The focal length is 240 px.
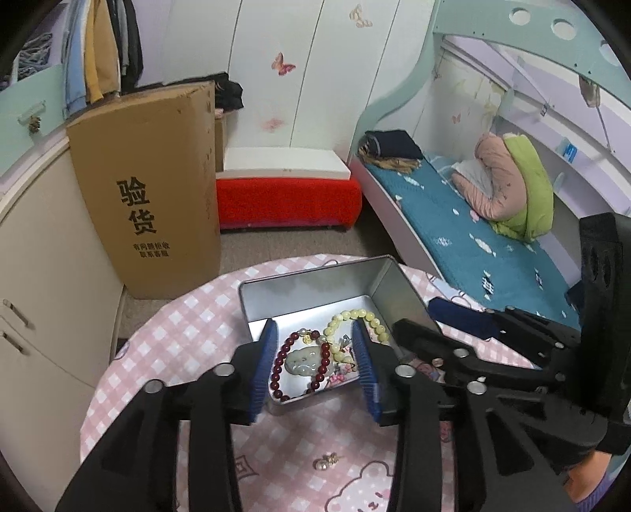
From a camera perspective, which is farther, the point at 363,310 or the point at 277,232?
the point at 277,232

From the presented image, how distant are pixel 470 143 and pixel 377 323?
198.8 cm

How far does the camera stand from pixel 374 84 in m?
1.11

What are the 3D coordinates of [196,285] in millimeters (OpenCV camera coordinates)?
(-507, 89, 943)

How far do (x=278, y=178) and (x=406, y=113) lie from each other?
3.112 feet

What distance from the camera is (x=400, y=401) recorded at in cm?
6.8

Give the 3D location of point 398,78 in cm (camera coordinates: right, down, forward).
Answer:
(48.9, -110.8, 108.6)

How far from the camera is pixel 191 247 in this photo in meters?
0.79

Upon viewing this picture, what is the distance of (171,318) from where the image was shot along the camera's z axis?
213 mm

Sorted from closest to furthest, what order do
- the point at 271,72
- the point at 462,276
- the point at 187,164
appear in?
1. the point at 187,164
2. the point at 462,276
3. the point at 271,72

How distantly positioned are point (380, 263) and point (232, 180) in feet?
3.32

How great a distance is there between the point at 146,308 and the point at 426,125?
1965 millimetres

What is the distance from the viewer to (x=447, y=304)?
15.9cm

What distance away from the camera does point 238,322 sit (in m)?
0.23

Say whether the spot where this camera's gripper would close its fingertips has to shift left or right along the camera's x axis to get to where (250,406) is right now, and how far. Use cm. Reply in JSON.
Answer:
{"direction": "left", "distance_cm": 2.1}

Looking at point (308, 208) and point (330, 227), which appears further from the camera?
point (330, 227)

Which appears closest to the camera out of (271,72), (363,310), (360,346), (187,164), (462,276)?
(360,346)

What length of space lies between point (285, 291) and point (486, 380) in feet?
0.54

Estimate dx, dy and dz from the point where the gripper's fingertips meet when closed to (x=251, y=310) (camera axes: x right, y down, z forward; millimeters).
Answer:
(-58, 6, 79)

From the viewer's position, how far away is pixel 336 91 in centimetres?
112.0

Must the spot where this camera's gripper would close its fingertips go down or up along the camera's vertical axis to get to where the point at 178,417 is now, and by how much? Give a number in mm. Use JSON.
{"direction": "down", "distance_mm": 18}

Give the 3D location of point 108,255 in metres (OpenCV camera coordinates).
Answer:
(-0.832, -0.034, 0.708)

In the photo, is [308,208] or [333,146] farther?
[333,146]

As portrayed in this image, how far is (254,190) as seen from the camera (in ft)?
3.59

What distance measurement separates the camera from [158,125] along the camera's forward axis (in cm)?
45.2

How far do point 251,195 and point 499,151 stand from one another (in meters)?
1.43

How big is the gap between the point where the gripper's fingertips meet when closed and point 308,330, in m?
0.10
